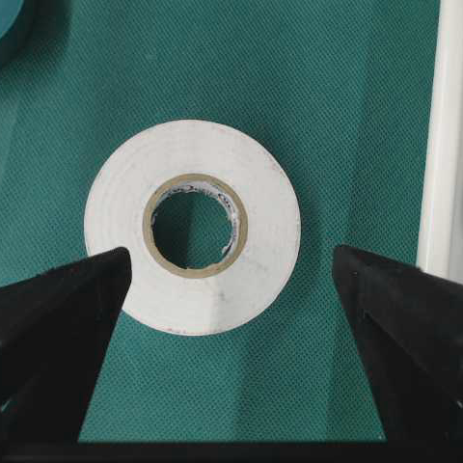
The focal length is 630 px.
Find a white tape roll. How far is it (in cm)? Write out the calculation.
Position in the image: (208, 158)
Edges: (137, 135), (253, 318)
Span in pixels = √((253 − 137)² + (318 − 135)²) = 217 px
Physical span ≈ 7.5 cm
Distance = focal length × physical span ÷ span in pixels = 630 × 7.5 ÷ 217 = 21.8 cm
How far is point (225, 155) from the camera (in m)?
0.220
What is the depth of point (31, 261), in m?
0.226
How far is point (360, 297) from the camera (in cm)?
13.4
